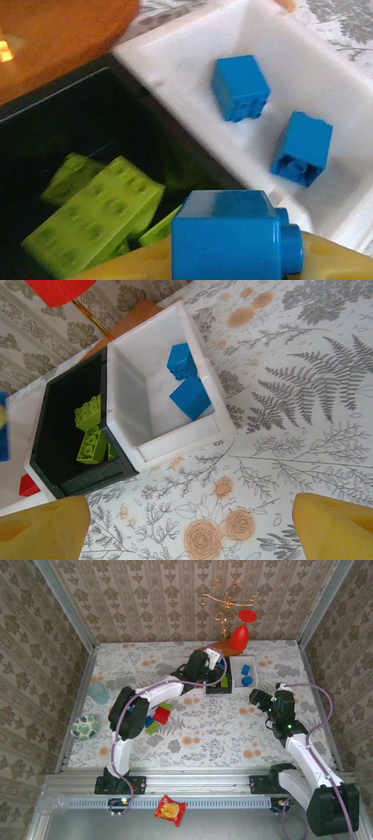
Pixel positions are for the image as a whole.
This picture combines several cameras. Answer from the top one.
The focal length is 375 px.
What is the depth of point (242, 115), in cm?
29.1
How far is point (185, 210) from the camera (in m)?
0.072
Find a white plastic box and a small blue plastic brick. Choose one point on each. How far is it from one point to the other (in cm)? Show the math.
White plastic box: pixel (175, 63), depth ≈ 25.3 cm
Small blue plastic brick: pixel (226, 260), depth ≈ 6.5 cm
Offset across the image ≈ 7.1 cm
Depth offset = 25.3 - 6.5 = 18.8 cm
Distance = √(offset across the image² + depth offset²) = √(7.1² + 18.8²) = 20.1 cm
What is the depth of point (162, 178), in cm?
23.1
